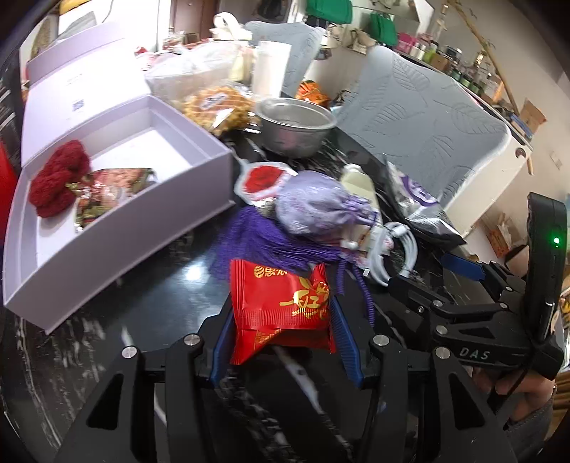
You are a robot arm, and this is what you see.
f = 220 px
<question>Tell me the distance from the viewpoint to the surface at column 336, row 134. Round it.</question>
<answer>About 32 cm.</answer>
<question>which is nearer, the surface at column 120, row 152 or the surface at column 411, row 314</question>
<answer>The surface at column 411, row 314.</answer>
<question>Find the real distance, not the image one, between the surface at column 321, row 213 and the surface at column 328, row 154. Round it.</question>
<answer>About 16 cm.</answer>
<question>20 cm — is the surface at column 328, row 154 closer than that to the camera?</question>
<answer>Nope.</answer>
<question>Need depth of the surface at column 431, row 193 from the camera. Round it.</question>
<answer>About 41 cm.</answer>
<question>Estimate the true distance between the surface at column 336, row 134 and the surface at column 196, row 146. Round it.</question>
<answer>About 24 cm.</answer>
